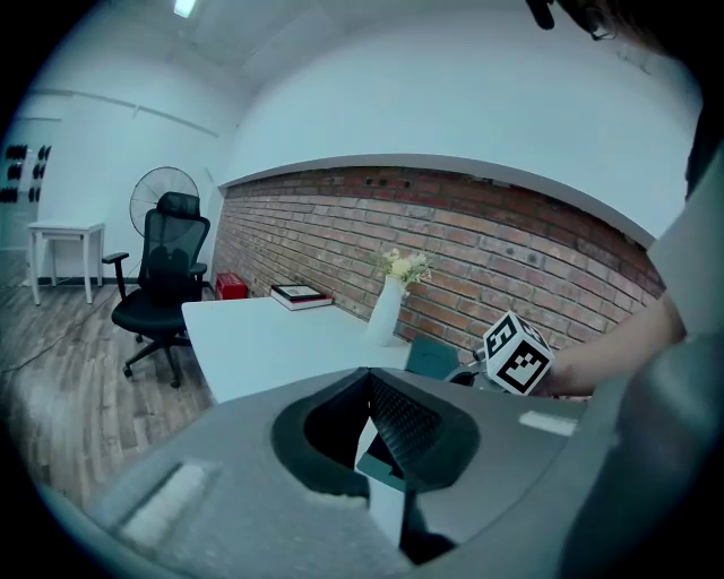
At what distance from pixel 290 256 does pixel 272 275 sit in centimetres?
24.0

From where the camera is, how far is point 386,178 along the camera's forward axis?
2.303 ft

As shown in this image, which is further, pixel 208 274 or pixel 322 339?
pixel 208 274

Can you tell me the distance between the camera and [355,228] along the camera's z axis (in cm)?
78.4

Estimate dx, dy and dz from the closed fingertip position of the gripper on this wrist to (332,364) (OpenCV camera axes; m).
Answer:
(-0.090, 0.145, 0.301)

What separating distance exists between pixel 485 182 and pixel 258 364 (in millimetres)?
911

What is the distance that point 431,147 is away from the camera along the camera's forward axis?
467 millimetres

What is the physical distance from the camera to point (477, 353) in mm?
213

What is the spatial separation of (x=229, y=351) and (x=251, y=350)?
0.176 ft

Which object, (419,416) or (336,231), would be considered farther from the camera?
(336,231)

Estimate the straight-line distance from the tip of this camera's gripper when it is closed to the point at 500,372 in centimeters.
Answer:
15.8

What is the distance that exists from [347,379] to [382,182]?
2.705ft

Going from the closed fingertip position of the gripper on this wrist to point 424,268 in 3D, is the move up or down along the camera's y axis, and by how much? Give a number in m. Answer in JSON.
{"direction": "up", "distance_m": 0.111}

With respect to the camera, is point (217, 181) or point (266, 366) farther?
point (217, 181)

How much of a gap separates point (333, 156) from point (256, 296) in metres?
1.149

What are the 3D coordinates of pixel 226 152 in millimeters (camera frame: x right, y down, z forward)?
(-1946, -1919, 1637)

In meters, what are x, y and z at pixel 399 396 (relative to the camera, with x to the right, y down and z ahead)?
(0.017, 0.053, 0.073)

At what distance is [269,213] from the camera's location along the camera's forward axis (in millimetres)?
1161

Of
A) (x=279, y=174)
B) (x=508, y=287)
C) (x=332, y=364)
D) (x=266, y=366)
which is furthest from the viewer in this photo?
(x=279, y=174)

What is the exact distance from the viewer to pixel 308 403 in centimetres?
6.2

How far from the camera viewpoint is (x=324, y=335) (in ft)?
1.772

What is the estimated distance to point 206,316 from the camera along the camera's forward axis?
0.394m

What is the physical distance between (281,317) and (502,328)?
0.603m

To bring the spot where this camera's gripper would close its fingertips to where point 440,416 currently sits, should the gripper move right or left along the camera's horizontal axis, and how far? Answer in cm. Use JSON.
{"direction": "right", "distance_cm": 2.1}

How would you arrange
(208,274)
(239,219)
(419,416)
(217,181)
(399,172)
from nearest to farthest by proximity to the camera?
(419,416) < (399,172) < (239,219) < (217,181) < (208,274)

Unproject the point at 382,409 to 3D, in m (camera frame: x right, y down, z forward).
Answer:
(0.010, 0.069, 0.084)

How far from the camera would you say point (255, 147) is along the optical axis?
111.8 centimetres
